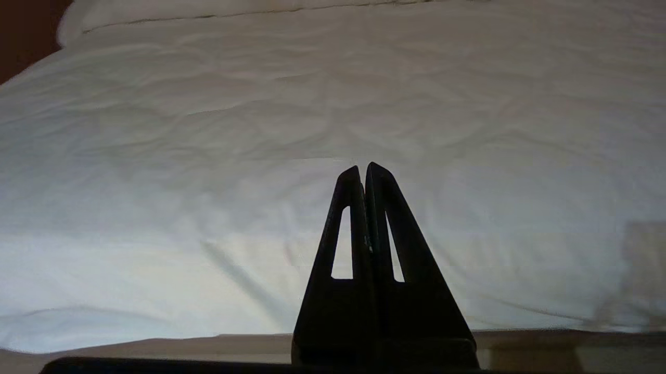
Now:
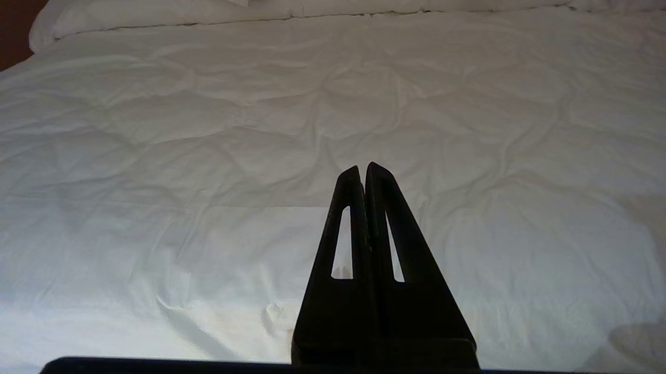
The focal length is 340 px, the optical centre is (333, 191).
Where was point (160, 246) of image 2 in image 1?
[198, 192]
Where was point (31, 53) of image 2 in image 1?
[60, 47]
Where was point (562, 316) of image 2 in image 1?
[540, 243]
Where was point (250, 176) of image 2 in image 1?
[270, 138]
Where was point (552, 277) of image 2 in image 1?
[532, 210]
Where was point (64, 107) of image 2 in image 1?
[101, 87]
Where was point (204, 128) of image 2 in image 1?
[227, 101]
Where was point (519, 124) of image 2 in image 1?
[509, 94]
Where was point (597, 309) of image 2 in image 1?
[570, 236]
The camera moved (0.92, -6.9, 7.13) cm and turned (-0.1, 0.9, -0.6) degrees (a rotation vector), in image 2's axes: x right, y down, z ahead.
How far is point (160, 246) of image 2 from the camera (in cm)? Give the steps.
In image 1: (198, 192)
Lens distortion: small
Corrected for the turn = (198, 192) rotated by (0.1, -0.9, 0.6) degrees = (192, 190)
Shift in y = 190 - 246 = -56 px
Pixels from centre = 190 - 191 = -1 px
Depth = (focal length * move down - pixels from centre * move ahead) / shift = (340 * (-6.9) - (-1) * 7.13) / (-56) = (-2346 - (-7.13)) / (-56) = -2338.87 / (-56) = 41.8 cm
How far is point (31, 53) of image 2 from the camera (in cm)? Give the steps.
In image 1: (60, 47)
Lens distortion: small
Corrected for the turn = (60, 47) rotated by (0.1, -0.9, 0.6) degrees = (52, 42)
Shift in x = 52 - 31 = 21 px
Pixels from centre = 52 - 333 = -281 px
Depth = (focal length * move right - pixels from centre * move ahead) / shift = (340 * 0.92 - (-281) * 7.13) / 21 = (312.8 - (-2003.53)) / 21 = 2316.33 / 21 = 110.3 cm
